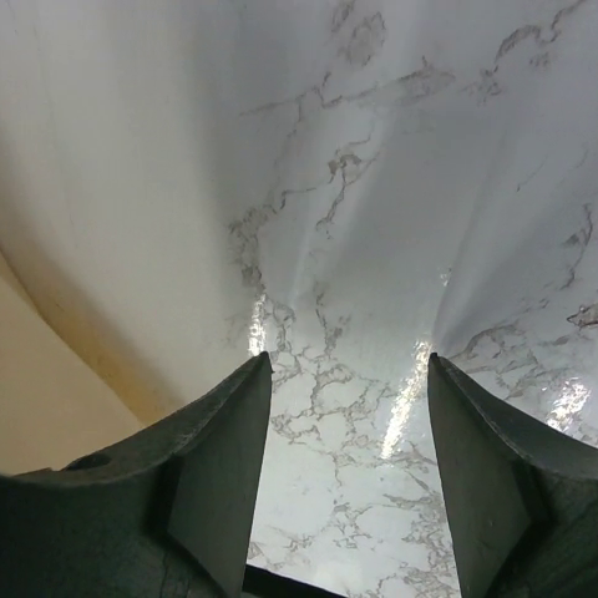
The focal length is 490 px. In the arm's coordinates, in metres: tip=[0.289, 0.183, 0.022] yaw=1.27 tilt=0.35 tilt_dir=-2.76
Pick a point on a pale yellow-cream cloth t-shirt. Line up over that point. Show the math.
Pale yellow-cream cloth t-shirt: pixel (36, 410)
Spot straight below the gripper: (356, 342)
Gap right in the picture ≈ -0.117 m
Gap up in the picture ≈ -0.035 m
Picture right, in the arm's axes = (cos(yaw), sin(yaw)) = (cos(1.27), sin(1.27)) = (0.296, 0.955)
Picture up, in the arm's axes = (-sin(yaw), cos(yaw)) = (-0.955, 0.296)
Move = gap right × picture right + gap up × picture up = -0.117 × (0.296, 0.955) + (-0.035) × (-0.955, 0.296) = (-0.001, -0.122) m
Goal = tip + move = (0.289, 0.183) + (-0.001, -0.122) = (0.288, 0.061) m
Distance to move = √((-0.001)² + (-0.122)²) = 0.122 m
Lined up already (within 0.02 m)? 0.122 ≥ 0.02, so no
